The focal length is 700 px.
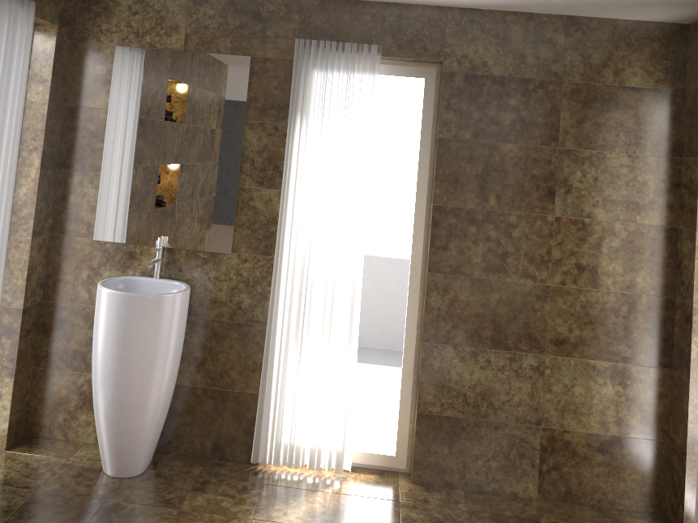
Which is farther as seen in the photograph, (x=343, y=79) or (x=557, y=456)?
(x=557, y=456)

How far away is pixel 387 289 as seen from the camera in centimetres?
646

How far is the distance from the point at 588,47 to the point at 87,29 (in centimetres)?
275

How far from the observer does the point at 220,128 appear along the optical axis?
376 centimetres

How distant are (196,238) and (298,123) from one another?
83 cm

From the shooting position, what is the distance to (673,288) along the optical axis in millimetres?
3772

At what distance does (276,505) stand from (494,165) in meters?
1.96

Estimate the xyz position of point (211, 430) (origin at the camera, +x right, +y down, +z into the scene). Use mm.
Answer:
(-729, 865, 4003)

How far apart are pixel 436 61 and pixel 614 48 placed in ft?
3.08

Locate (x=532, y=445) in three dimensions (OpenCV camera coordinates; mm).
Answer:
(933, 906, 3927)

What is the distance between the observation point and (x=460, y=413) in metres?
3.92

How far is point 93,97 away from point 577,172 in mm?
2659

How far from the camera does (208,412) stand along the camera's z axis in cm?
399

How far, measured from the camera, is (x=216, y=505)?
3.56 meters

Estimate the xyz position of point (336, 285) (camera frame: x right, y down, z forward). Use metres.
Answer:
(-0.07, 0.12, 3.85)

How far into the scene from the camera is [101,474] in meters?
3.73

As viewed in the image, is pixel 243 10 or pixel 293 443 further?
pixel 293 443

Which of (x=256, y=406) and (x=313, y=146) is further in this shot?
(x=256, y=406)

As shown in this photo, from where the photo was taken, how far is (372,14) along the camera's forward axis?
363cm

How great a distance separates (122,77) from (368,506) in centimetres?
251

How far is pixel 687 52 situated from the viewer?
358cm
